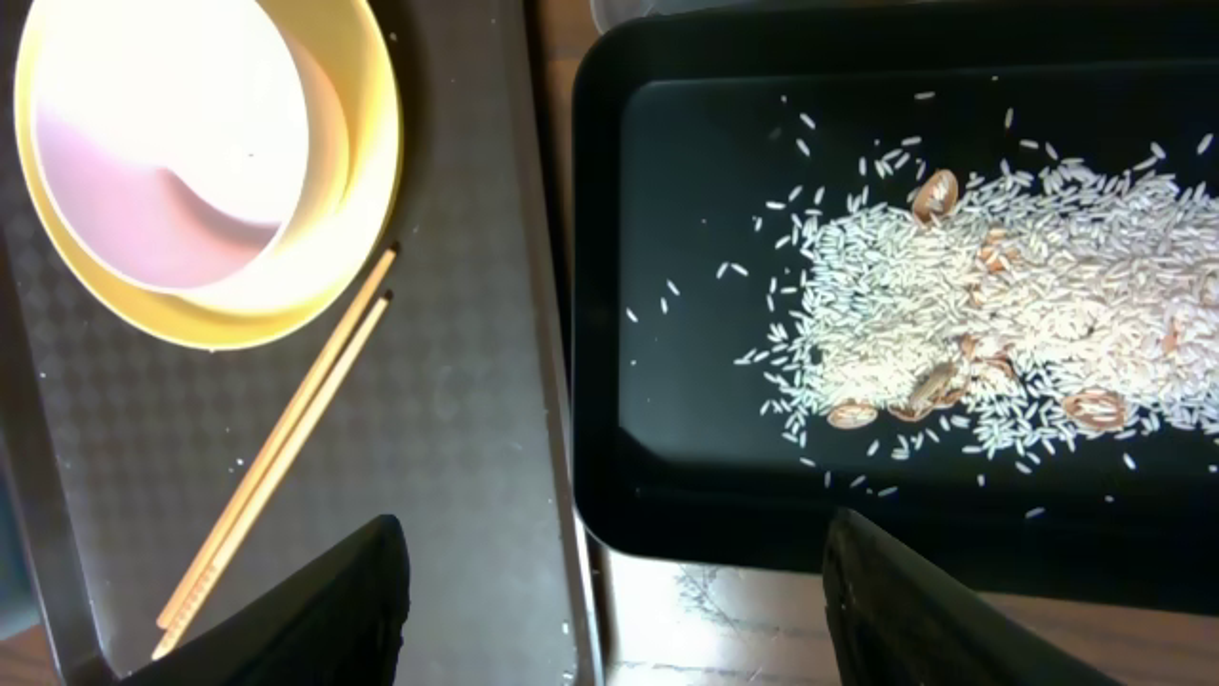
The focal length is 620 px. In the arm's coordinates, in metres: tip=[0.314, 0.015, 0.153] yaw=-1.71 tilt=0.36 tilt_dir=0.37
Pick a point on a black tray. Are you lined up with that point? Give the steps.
Black tray: at (686, 382)
Going straight down, the gripper lands at: (677, 382)
Error right in the picture ≈ 0.004 m
Error up in the picture ≈ 0.000 m
Picture right, in the arm's axes = (cos(yaw), sin(yaw)) = (cos(-1.71), sin(-1.71)) = (-0.139, -0.990)
Picture up, in the arm's axes = (-sin(yaw), cos(yaw)) = (0.990, -0.139)
Move = error right × picture right + error up × picture up = 0.004 × (-0.139, -0.990) + 0.000 × (0.990, -0.139) = (-0.001, -0.004) m
New position = tip + move = (0.314, 0.015) + (-0.001, -0.004) = (0.313, 0.011) m
Distance to move = √((-0.001)² + (-0.004)²) = 0.004 m
Lined up (within 0.02 m)? 0.004 < 0.02, so yes
